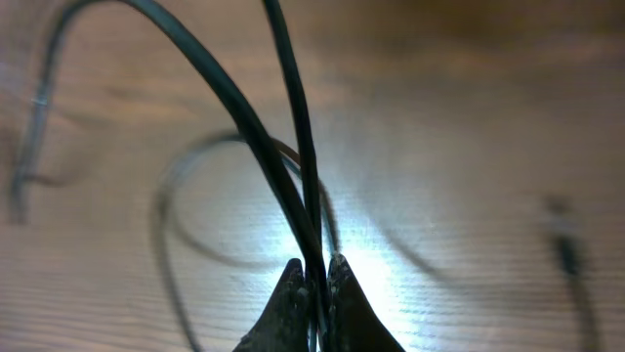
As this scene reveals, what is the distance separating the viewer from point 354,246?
0.667ft

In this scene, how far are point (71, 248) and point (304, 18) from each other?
0.812 feet

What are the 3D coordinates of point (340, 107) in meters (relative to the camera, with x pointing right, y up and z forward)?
(0.018, 0.040, 0.189)

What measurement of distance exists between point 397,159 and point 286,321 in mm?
143

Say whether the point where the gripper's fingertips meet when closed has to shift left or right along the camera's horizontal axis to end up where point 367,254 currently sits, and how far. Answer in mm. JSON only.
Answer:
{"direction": "right", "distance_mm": 37}

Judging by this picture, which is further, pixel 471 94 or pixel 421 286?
pixel 421 286

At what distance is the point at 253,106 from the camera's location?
19.7cm

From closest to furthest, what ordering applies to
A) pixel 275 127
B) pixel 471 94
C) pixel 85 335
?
pixel 471 94
pixel 275 127
pixel 85 335

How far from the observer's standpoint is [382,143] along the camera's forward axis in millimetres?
188

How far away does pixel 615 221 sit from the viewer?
0.564 ft

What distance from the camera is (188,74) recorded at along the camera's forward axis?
0.202 m

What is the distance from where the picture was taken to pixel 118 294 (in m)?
0.249

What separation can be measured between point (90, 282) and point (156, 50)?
0.190 m

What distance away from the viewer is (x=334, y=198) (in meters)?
0.200

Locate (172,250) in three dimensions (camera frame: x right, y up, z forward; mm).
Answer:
(-100, -56, 231)

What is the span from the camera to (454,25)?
0.169m

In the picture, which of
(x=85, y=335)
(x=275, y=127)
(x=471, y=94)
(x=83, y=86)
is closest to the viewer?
(x=471, y=94)

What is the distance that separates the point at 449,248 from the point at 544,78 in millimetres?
107

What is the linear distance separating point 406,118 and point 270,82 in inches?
3.32

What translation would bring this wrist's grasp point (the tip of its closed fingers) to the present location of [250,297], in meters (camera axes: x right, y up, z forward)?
(-0.042, -0.053, 0.131)

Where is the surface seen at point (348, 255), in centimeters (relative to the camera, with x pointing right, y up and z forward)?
(2.5, -5.2, 20.5)

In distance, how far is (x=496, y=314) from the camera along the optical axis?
7.65 inches

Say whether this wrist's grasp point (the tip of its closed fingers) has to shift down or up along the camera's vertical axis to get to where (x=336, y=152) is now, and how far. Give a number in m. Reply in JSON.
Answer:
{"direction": "up", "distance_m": 0.049}

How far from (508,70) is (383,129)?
72mm

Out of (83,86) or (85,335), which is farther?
(85,335)

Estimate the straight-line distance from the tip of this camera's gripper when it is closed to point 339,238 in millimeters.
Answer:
111

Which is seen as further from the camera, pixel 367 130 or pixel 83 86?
pixel 83 86
